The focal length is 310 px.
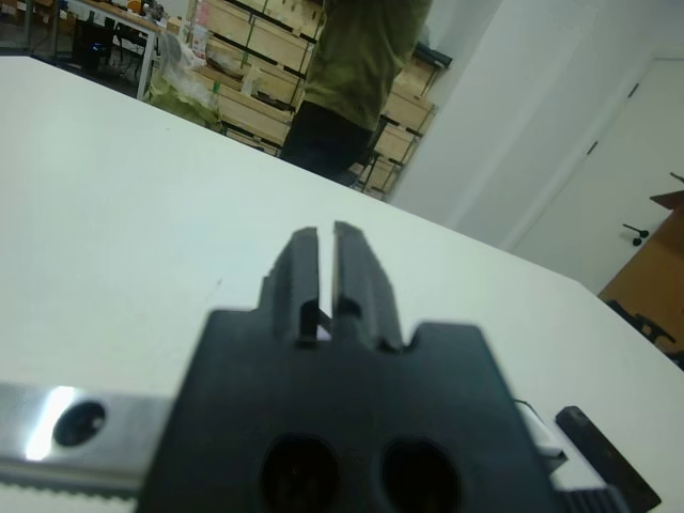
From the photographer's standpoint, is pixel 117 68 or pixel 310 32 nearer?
pixel 310 32

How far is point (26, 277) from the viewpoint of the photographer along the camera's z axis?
19.4cm

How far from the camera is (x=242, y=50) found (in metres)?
2.92

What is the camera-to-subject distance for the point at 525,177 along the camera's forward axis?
10.316 feet

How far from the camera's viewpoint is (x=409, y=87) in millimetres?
3220

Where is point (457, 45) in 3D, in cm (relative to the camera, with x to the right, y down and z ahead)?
(124.3, -201.0, 295.1)

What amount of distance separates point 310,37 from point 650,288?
10.820 feet

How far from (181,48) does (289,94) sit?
1.08 m

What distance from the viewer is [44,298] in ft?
0.62

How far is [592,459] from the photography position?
235mm

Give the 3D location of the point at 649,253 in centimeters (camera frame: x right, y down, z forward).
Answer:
(219.7, -3.2, 208.5)

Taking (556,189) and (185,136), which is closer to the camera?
(185,136)

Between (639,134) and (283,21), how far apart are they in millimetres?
3235

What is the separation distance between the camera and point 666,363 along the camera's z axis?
1.911 ft

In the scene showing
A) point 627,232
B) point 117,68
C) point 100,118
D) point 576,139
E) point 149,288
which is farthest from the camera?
point 117,68

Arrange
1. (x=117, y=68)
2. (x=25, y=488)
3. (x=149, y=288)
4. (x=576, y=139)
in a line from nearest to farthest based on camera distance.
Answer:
(x=25, y=488), (x=149, y=288), (x=576, y=139), (x=117, y=68)

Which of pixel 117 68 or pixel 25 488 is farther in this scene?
pixel 117 68

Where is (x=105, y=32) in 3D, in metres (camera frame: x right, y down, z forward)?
(-2.405, -2.465, 3.352)

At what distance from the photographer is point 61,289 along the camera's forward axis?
0.650 feet

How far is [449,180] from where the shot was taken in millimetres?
3189

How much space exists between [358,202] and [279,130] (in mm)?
2661

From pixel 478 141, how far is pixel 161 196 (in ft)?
10.85

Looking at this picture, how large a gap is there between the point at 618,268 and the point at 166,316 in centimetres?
321.9
